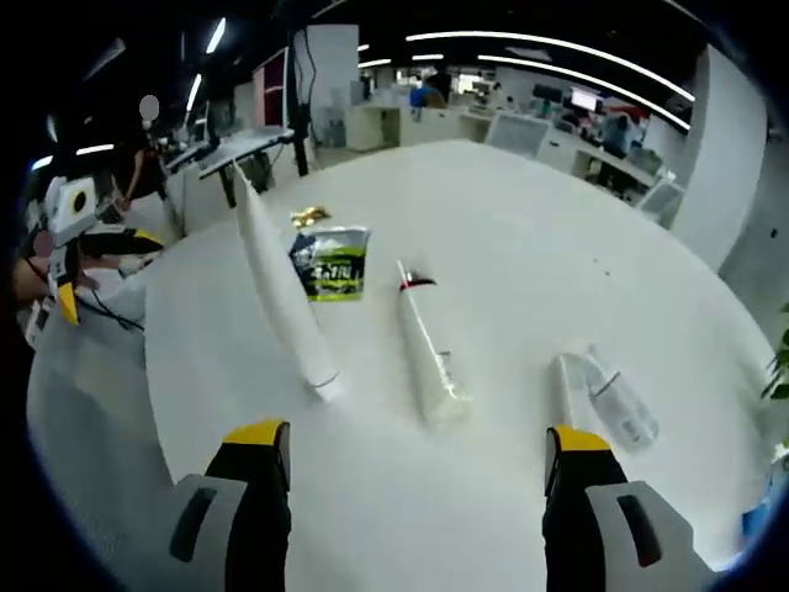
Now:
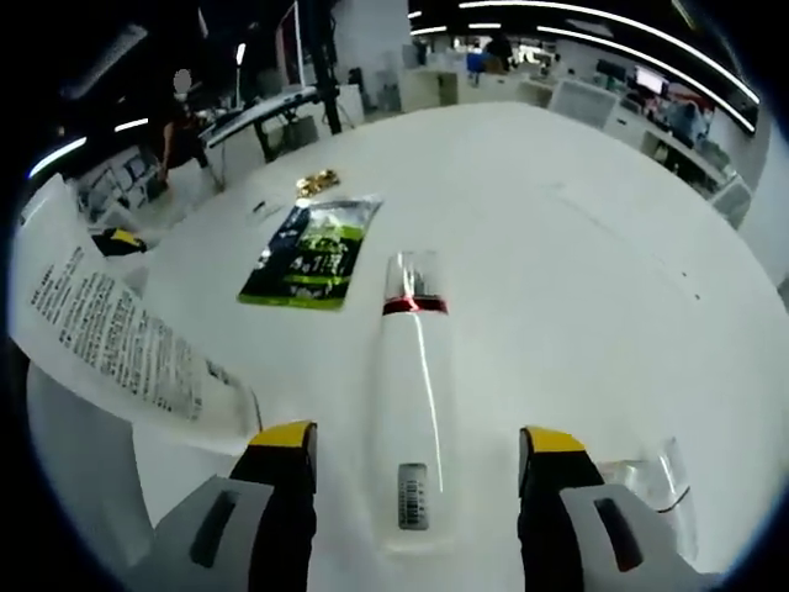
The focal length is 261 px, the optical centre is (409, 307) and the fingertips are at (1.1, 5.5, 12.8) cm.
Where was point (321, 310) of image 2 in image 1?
[345, 301]
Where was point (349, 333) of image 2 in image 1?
[371, 313]
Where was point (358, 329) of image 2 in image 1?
[377, 310]
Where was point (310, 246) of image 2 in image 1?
[324, 261]
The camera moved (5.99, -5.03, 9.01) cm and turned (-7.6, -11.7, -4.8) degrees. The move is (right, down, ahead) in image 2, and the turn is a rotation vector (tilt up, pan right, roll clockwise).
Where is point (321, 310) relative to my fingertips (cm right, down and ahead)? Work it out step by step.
Match in image 1: (345, 301)
Lens distortion: small
Corrected for the turn = (345, 301) rotated by (7.6, 11.7, 4.8) degrees = (401, 264)
Shift in x = 401 - 321 = 80 px
Pixels from centre = 401 - 409 = -8 px
Depth = (focal length · move right - pixels from centre · move ahead) / shift = (261 · 5.99 - (-8) · 9.01) / 80 = (1563.39 - (-72.08)) / 80 = 1635.47 / 80 = 20.4 cm
Right of the camera ≈ -7.2 cm
Down from the camera ≈ 0.2 cm
From the fingertips = (right, down, depth) - fingertips = (-7.2, 0.2, 20.4) - (1.1, 5.5, 12.8) = (-8.3, -5.3, 7.6) cm
Between the fingers? no
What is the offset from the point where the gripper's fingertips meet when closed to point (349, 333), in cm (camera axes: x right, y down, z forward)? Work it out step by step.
Match in image 1: (371, 313)
Lens distortion: small
Corrected for the turn = (371, 313) rotated by (7.6, 11.7, 4.8) degrees = (426, 277)
Shift in x = 426 - 349 = 77 px
Pixels from centre = 426 - 409 = 17 px
Depth = (focal length · move right - pixels from centre · move ahead) / shift = (261 · 5.99 - 17 · 9.01) / 77 = (1563.39 - 153.17) / 77 = 1410.22 / 77 = 18.3 cm
Right of the camera = (x - centre x) · depth / focal length = (349 - 409) · 18.3 / 261 = -4.2 cm
Down from the camera = (y - centre y) · depth / focal length = (333 - 307) · 18.3 / 261 = 1.8 cm
From the fingertips = (right, down, depth) - fingertips = (-4.2, 1.8, 18.3) - (1.1, 5.5, 12.8) = (-5.3, -3.7, 5.5) cm
Between the fingers? no
